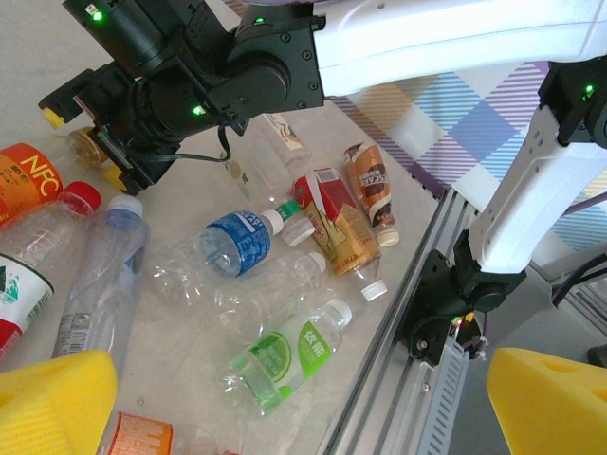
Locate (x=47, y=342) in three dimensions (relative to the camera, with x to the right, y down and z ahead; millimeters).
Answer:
(-209, 95, 308)

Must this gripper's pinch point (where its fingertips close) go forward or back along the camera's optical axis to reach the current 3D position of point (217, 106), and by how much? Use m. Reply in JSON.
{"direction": "forward", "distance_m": 0.172}

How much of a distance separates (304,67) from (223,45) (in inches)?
2.62

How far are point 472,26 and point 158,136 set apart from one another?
0.806ft

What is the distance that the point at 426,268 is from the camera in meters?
0.589

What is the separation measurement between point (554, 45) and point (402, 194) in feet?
1.492

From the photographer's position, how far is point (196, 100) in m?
0.269

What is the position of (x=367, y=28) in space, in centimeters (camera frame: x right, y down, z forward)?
(4.3, -12.4, 22.9)

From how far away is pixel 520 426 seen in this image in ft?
0.267

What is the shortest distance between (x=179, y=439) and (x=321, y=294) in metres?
0.225

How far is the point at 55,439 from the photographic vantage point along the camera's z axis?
7.2 cm

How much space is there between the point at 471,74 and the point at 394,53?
50.8 centimetres

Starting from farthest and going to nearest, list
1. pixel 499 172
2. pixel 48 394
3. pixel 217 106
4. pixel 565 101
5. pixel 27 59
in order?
1. pixel 499 172
2. pixel 27 59
3. pixel 565 101
4. pixel 217 106
5. pixel 48 394

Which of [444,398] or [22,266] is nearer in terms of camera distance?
[22,266]

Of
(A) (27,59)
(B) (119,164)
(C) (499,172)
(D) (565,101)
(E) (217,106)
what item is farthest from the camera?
(C) (499,172)

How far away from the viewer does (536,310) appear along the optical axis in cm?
68.7

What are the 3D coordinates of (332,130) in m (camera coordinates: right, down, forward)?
(0.062, -0.179, 0.677)

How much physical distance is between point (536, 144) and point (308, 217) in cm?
26.5

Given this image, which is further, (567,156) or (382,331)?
(382,331)

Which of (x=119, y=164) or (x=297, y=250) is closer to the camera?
(x=119, y=164)

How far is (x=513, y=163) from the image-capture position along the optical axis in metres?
0.358

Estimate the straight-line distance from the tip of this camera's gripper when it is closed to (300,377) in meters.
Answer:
0.270

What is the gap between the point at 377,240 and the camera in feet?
1.861

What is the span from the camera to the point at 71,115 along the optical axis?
1.055 ft

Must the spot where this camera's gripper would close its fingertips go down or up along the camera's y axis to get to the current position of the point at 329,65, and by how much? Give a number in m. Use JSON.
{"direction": "up", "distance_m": 0.143}

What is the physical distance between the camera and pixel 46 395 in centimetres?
6.9

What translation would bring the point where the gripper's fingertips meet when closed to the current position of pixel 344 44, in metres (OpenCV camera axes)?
(0.029, -0.153, 0.143)
